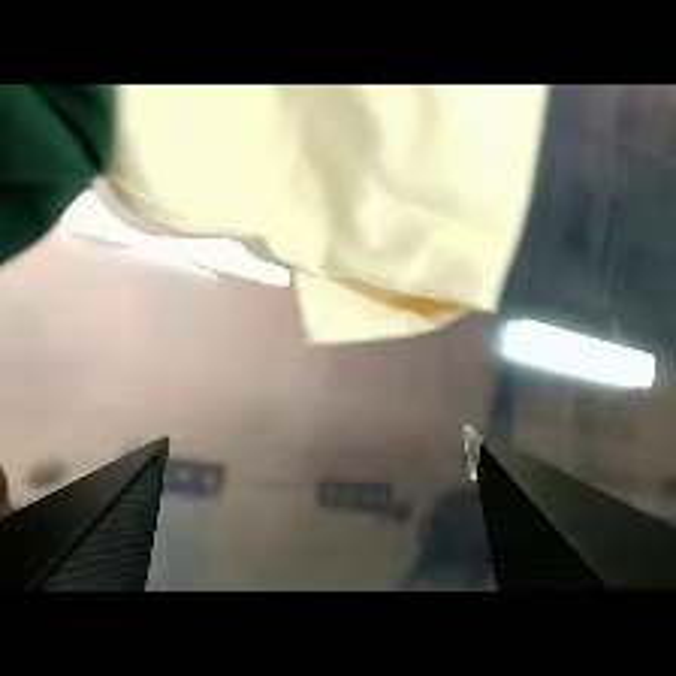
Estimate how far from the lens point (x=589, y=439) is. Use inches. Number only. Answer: 18.1
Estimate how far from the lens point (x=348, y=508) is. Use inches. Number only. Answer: 14.1
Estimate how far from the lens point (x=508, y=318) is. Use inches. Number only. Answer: 16.2
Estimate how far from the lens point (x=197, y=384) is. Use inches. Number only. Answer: 12.2
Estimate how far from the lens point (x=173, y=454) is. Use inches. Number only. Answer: 12.0
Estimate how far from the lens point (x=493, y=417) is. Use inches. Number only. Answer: 16.1
